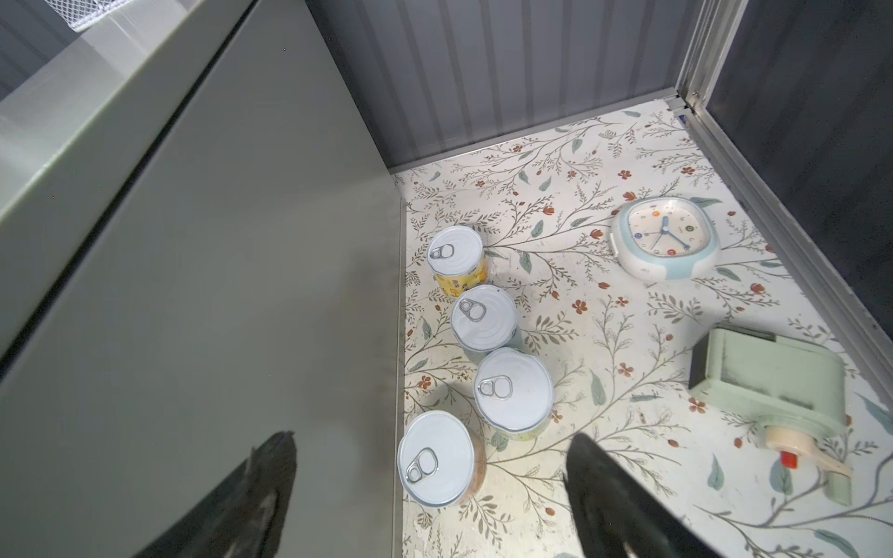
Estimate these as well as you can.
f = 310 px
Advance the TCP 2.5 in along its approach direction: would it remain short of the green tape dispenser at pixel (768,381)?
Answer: yes
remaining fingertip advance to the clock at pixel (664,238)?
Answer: 275 mm
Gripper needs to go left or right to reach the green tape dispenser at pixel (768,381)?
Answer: right
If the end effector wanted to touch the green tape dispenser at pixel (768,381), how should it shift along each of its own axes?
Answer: right: 273 mm, down: 98 mm, forward: 122 mm
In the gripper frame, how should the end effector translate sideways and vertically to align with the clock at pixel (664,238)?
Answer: right: 276 mm, down: 43 mm
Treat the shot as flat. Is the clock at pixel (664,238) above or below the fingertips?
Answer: above
